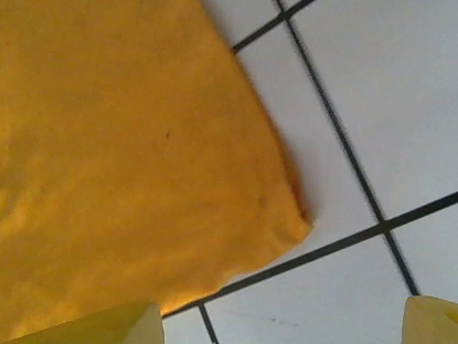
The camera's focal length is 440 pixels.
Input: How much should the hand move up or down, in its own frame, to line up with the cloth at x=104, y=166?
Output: 3.6 centimeters down
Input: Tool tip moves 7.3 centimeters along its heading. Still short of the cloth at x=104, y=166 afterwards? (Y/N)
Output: Y
